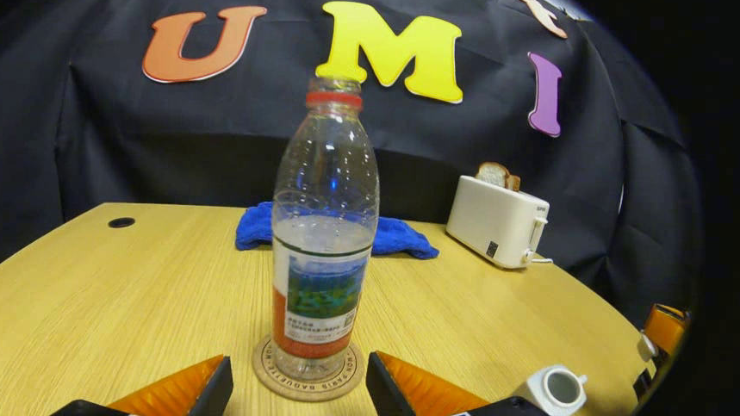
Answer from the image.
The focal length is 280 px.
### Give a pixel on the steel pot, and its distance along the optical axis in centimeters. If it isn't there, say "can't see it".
can't see it

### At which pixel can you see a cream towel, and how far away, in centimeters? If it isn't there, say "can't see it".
can't see it

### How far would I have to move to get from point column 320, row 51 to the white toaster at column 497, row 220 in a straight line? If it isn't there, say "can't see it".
~50.6 centimetres

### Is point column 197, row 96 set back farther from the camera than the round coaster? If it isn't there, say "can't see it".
Yes

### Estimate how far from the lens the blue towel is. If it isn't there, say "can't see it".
~42.3 centimetres

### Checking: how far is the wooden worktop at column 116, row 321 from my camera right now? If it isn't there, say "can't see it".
~13.5 centimetres

